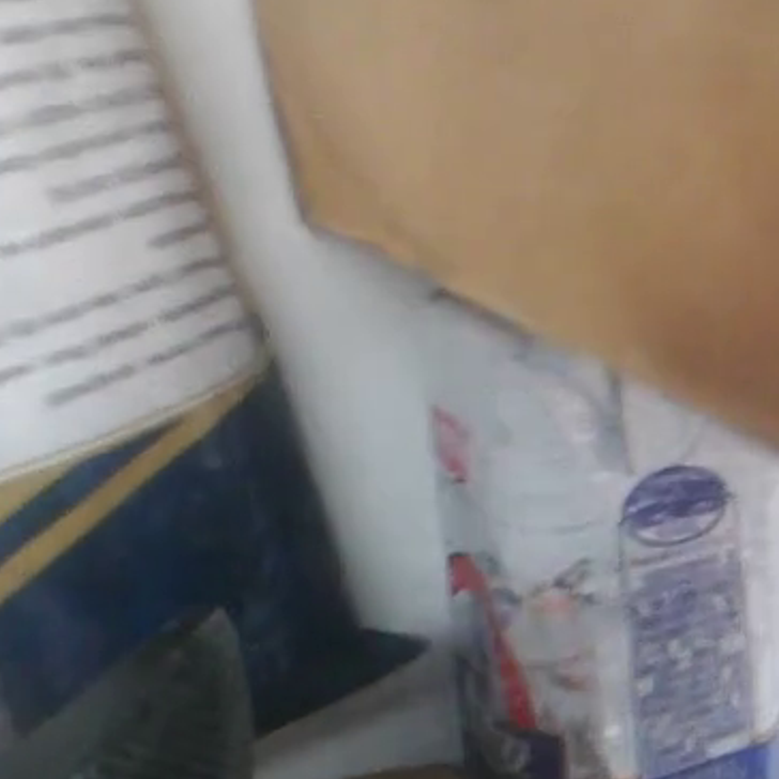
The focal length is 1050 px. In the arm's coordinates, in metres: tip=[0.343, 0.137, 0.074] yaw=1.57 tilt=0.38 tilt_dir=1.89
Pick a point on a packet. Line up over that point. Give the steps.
Packet: at (625, 679)
Spot straight below the gripper: (471, 583)
Gap right in the image ≈ 0.017 m
Gap up in the image ≈ -0.010 m
Image right, in the arm's axes = (cos(yaw), sin(yaw)) = (cos(1.57), sin(1.57)) = (0.001, 1.000)
Image up, in the arm's axes = (-sin(yaw), cos(yaw)) = (-1.000, 0.001)
Move = gap right · image right + gap up · image up = 0.017 · (0.001, 1.000) + (-0.010) · (-1.000, 0.001) = (0.010, 0.017) m
Target = tip + move = (0.343, 0.137) + (0.010, 0.017) = (0.353, 0.154) m
Length of the move = √(0.010² + 0.017²) = 0.01972 m
Lined up already (within 0.02 m)? 0.01972 < 0.02, so yes
